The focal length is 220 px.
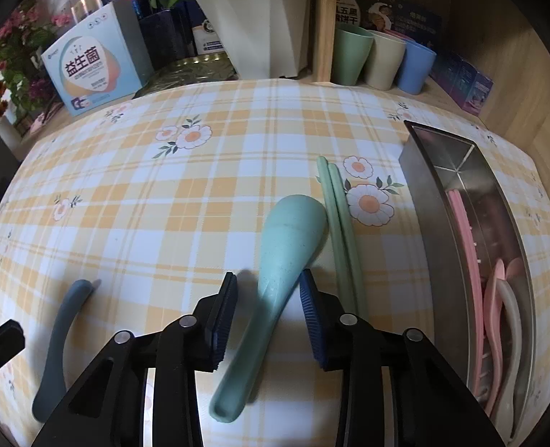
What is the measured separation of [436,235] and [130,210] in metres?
0.23

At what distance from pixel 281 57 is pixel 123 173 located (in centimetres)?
26.6

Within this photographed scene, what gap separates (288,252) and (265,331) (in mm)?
44

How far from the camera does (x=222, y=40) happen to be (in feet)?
0.80

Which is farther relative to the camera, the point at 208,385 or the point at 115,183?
the point at 115,183

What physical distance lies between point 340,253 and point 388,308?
0.05 metres

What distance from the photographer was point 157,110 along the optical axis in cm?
23.9

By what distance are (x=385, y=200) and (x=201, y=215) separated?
13.9 cm

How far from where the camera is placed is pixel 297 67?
29.1 cm

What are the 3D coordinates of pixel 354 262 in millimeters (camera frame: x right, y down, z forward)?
(49, 24, 130)

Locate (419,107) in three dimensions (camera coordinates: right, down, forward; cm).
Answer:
(21.6, -17.2, 24.5)

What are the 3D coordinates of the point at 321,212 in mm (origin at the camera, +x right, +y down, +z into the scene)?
(30, -7, 141)

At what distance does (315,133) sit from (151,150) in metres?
0.16

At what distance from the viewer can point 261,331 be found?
107 millimetres

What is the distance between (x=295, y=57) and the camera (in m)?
0.27

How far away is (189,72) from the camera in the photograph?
1.198ft

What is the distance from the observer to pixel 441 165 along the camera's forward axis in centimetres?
17.5

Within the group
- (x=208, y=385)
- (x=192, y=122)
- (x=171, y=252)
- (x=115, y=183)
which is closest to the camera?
(x=208, y=385)

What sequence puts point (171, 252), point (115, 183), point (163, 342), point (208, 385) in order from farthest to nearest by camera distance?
point (115, 183), point (171, 252), point (208, 385), point (163, 342)

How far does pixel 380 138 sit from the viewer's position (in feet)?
0.65

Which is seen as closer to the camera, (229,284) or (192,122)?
(229,284)

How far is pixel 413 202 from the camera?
15.6 centimetres
